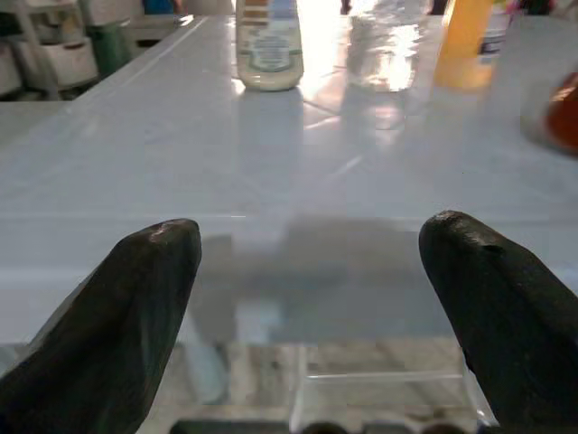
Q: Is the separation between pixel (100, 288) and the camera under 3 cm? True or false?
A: False.
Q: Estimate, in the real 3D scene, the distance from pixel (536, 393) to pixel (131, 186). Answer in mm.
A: 187
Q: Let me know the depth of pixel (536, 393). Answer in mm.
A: 61
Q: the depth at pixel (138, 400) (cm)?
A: 6.8
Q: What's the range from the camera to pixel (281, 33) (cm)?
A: 27.2
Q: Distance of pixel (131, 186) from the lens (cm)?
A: 19.2
